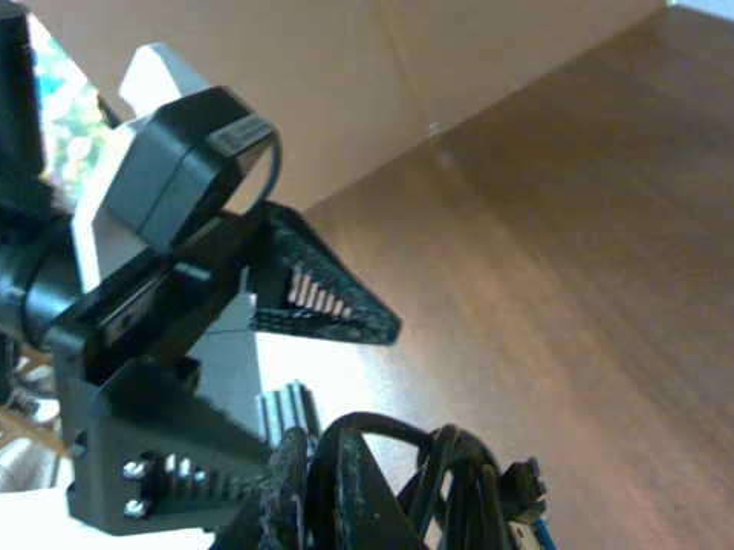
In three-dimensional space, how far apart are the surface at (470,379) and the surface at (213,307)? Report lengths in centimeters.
39.6 centimeters
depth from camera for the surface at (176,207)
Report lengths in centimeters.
14.0 centimeters
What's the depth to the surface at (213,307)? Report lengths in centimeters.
20.2 centimeters
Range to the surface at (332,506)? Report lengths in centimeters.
6.7 centimeters
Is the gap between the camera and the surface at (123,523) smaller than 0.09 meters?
No
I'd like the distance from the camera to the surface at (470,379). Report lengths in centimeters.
54.3 centimeters
